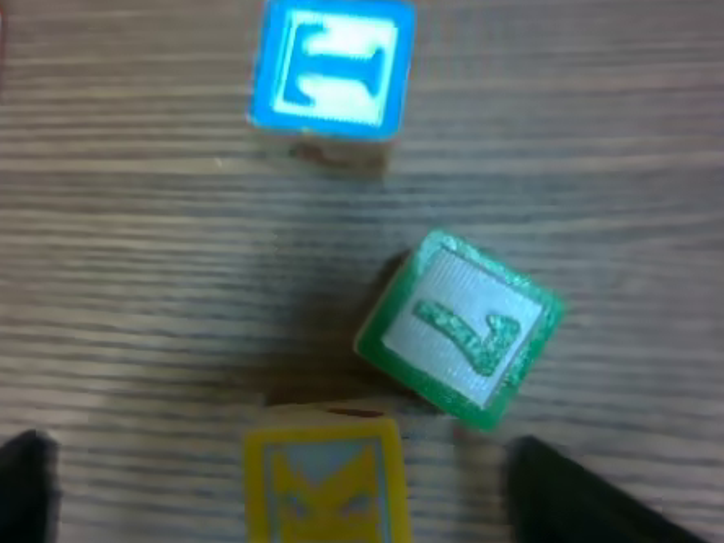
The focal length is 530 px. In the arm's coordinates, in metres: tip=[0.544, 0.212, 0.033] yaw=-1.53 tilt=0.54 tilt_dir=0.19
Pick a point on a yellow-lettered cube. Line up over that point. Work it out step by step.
Yellow-lettered cube: pixel (322, 490)
Going straight down, the gripper lands at: (293, 454)
Error right in the image ≈ 0.006 m
Error up in the image ≈ -0.006 m
Image right, in the arm's axes = (cos(yaw), sin(yaw)) = (cos(-1.53), sin(-1.53)) = (0.041, -0.999)
Image up, in the arm's axes = (-sin(yaw), cos(yaw)) = (0.999, 0.041)
Move = error right × image right + error up × image up = 0.006 × (0.041, -0.999) + (-0.006) × (0.999, 0.041) = (-0.006, -0.006) m
Target = tip + move = (0.544, 0.212) + (-0.006, -0.006) = (0.538, 0.206) m
Distance to move = √((-0.006)² + (-0.006)²) = 0.008 m
Lined up before moving (within 0.02 m)? 0.008 < 0.02, so yes
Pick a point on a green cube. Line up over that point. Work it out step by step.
Green cube: pixel (460, 328)
Going straight down, the gripper lands at: (293, 454)
Error right in the image ≈ 0.031 m
Error up in the image ≈ 0.024 m
Image right, in the arm's axes = (cos(yaw), sin(yaw)) = (cos(-1.53), sin(-1.53)) = (0.041, -0.999)
Image up, in the arm's axes = (-sin(yaw), cos(yaw)) = (0.999, 0.041)
Move = error right × image right + error up × image up = 0.031 × (0.041, -0.999) + 0.024 × (0.999, 0.041) = (0.025, -0.030) m
Target = tip + move = (0.544, 0.212) + (0.025, -0.030) = (0.569, 0.182) m
Distance to move = √(0.025² + (-0.030)²) = 0.039 m
Lined up before moving (within 0.02 m)? 0.039 ≥ 0.02, so no
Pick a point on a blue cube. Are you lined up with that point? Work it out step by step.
Blue cube: pixel (331, 66)
Going straight down, the gripper lands at: (293, 454)
Error right in the image ≈ 0.007 m
Error up in the image ≈ 0.076 m
Image right, in the arm's axes = (cos(yaw), sin(yaw)) = (cos(-1.53), sin(-1.53)) = (0.041, -0.999)
Image up, in the arm's axes = (-sin(yaw), cos(yaw)) = (0.999, 0.041)
Move = error right × image right + error up × image up = 0.007 × (0.041, -0.999) + 0.076 × (0.999, 0.041) = (0.076, -0.004) m
Target = tip + move = (0.544, 0.212) + (0.076, -0.004) = (0.620, 0.208) m
Distance to move = √(0.076² + (-0.004)²) = 0.076 m
Lined up (within 0.02 m)? 0.076 ≥ 0.02, so no
